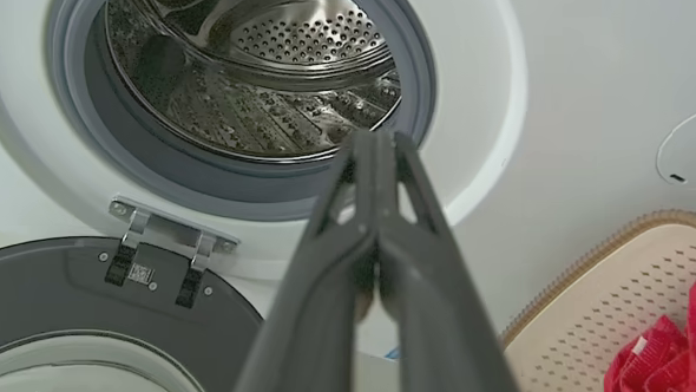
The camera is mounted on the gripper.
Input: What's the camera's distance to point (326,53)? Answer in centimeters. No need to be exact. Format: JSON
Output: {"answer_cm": 92}
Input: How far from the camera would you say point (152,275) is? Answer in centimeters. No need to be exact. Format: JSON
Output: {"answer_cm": 63}
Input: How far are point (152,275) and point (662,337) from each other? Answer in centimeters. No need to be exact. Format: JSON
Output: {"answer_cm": 49}
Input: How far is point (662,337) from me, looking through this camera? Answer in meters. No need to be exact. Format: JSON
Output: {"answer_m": 0.53}
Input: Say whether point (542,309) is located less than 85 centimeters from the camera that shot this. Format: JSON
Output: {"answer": true}
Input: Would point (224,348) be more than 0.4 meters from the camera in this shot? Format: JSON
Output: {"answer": true}
